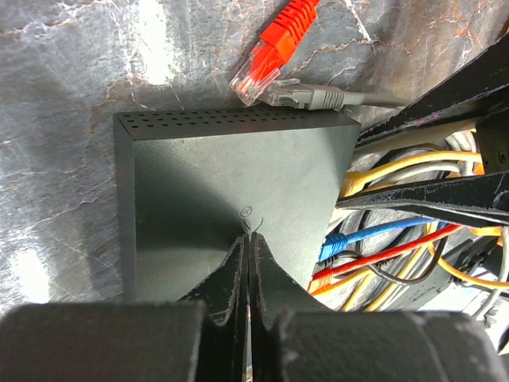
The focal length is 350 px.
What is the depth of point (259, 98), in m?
0.14
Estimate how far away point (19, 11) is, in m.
0.09
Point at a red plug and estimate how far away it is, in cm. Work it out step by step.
Location: (277, 44)
Edges: (266, 30), (295, 49)
Span in pixels = √((295 - 266)² + (49 - 30)²) = 35 px
Real span ≈ 1.3 cm
Distance = focal length × real span / span in pixels = 350 × 1.3 / 35 = 13.0 cm
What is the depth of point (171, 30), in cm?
11.4
